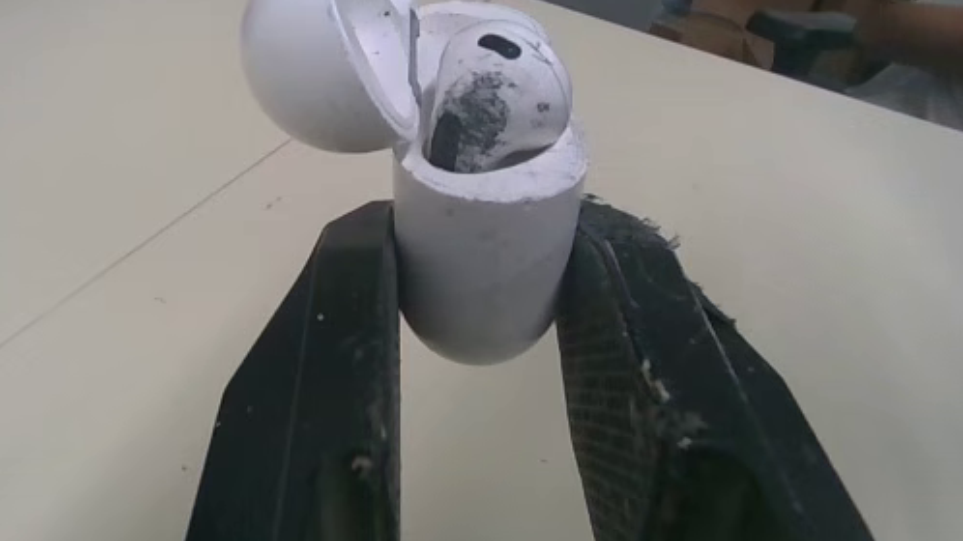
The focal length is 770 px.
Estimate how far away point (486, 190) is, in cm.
7.1
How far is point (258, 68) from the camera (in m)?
0.07
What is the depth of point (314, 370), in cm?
6.4
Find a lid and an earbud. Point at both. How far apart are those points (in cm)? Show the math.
Lid: at (329, 28), depth ~ 6.7 cm
Earbud: at (501, 109), depth ~ 7.1 cm
Difference across the image ~ 1.7 cm
Depth difference = 7.1 - 6.7 = 0.4 cm
Straight-line distance = sqrt(difference across the image**2 + depth difference**2) = sqrt(1.7**2 + 0.4**2) = 1.7 cm
